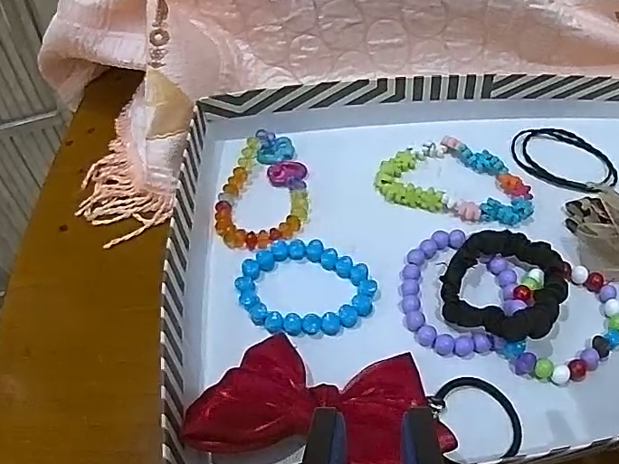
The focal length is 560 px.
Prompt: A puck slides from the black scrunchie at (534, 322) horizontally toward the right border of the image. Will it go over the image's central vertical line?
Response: no

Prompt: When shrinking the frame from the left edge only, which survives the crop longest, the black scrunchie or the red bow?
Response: the black scrunchie

